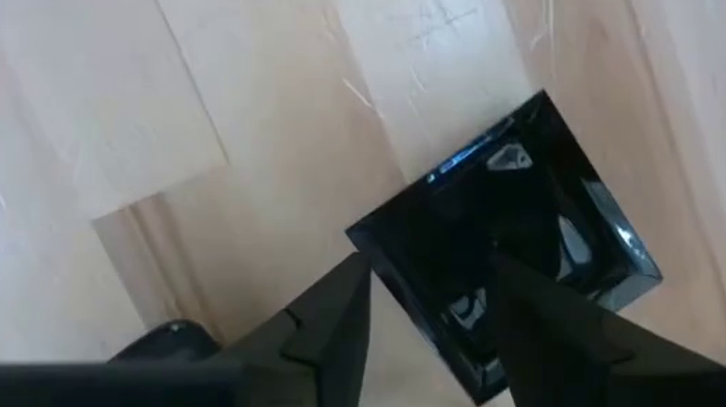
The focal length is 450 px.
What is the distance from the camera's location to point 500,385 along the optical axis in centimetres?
12.1

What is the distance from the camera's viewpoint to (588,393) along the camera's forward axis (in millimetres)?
62

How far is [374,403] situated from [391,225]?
2.40 inches

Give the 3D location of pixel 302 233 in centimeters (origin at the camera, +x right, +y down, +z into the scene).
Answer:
(-1.7, 0.9, 13.4)

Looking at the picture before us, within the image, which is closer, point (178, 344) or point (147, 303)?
point (178, 344)

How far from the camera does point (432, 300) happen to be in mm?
119

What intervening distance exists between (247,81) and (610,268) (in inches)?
4.39

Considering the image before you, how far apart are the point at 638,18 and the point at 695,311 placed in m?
0.092

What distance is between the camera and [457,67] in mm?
127

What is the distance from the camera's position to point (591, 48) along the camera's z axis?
126 mm

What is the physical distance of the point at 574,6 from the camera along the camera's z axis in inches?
4.91

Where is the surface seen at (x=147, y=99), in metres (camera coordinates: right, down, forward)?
(-0.060, -0.029, 0.129)

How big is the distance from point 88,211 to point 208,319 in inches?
1.81

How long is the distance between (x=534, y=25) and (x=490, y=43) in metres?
0.013

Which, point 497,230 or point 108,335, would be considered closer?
point 497,230

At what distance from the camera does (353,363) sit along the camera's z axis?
0.083m

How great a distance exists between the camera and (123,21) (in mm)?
126

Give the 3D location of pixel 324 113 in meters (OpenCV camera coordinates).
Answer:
(-0.011, -0.025, 0.129)

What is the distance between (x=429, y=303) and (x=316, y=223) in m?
0.040

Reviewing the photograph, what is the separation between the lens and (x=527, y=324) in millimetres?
81
